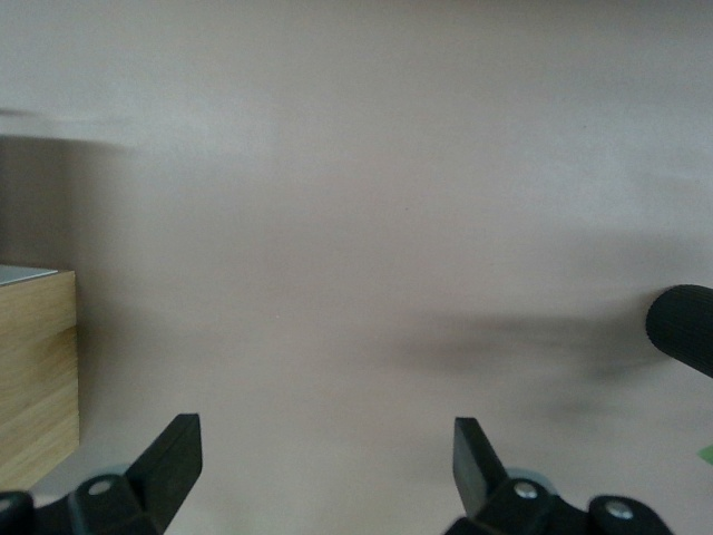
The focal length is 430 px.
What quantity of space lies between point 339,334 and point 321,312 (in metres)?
0.04

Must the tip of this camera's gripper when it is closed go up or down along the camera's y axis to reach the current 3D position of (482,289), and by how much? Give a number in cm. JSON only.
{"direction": "up", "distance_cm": 3.4}

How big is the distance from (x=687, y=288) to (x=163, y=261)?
26.09 inches

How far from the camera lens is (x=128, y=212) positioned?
0.55 meters

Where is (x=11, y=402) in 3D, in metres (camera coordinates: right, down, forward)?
(-0.396, 0.152, 0.486)

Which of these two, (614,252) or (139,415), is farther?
(139,415)

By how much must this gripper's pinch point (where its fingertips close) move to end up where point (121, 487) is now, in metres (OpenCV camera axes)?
(-0.050, -0.004, -0.054)

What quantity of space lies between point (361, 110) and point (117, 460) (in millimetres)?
589

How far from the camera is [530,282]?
545mm

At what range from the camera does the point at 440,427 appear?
58.1 cm

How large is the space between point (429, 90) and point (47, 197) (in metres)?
0.51

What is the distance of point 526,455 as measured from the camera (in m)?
0.58

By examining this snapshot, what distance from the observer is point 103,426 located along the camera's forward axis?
1.981 feet

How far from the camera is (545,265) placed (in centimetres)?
54.1

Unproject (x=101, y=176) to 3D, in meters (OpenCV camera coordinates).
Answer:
(-0.329, -0.118, 0.547)

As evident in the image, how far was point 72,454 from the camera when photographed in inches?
24.10

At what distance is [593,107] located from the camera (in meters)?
0.51

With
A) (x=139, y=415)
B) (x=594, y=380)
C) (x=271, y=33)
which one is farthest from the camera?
(x=139, y=415)

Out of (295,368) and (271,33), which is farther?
(295,368)

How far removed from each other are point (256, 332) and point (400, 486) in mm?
293

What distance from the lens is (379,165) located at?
530 millimetres

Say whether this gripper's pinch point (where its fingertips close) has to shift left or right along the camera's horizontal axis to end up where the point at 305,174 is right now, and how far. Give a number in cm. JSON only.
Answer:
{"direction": "left", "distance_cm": 5.6}

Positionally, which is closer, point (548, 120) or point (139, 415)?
point (548, 120)

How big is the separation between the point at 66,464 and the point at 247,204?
465 mm

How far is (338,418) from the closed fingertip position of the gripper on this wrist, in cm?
44.6

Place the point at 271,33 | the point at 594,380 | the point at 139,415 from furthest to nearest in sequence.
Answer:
1. the point at 139,415
2. the point at 594,380
3. the point at 271,33

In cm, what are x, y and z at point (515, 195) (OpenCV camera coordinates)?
(19.1, -9.1, 52.9)
